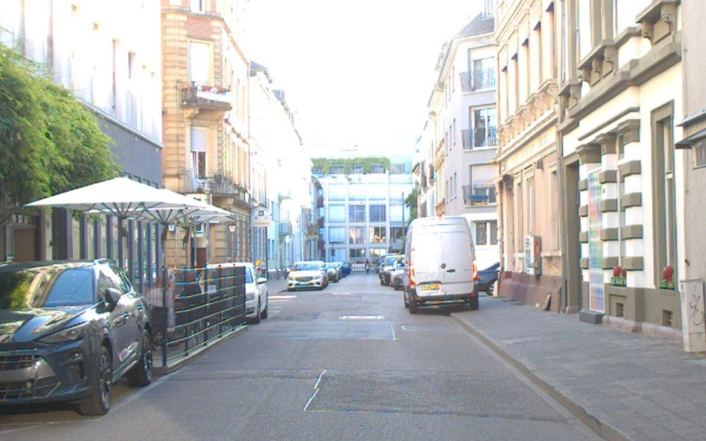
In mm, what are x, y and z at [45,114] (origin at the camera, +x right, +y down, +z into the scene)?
(-5349, -1759, 20248)

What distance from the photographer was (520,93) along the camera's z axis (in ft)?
118

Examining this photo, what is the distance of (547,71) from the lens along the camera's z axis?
100 feet

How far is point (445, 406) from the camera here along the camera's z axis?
1258cm

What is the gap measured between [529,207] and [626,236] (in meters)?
14.6

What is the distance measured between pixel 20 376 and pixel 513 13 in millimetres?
27463

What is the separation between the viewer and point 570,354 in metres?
17.8

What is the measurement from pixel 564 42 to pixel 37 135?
14.3 m

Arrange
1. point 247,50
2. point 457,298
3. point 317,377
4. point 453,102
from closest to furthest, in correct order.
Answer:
point 317,377, point 457,298, point 453,102, point 247,50

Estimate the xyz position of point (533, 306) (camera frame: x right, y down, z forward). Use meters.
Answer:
(5.10, 2.31, 32.12)

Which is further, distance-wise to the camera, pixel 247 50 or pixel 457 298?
pixel 247 50

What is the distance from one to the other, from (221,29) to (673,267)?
134 feet

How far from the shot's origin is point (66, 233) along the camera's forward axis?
27.4m

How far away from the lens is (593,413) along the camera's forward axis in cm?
1174

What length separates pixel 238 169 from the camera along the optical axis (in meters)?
63.8

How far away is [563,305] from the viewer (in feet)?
89.6

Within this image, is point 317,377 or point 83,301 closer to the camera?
point 83,301

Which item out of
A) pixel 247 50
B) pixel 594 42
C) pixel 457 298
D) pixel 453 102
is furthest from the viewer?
pixel 247 50

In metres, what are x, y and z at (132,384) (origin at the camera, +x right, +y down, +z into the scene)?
(-2.82, 1.99, 14.68)

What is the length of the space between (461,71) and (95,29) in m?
28.5

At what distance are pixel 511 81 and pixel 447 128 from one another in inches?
1124

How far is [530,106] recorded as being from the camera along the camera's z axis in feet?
106

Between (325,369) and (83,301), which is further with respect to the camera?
(325,369)
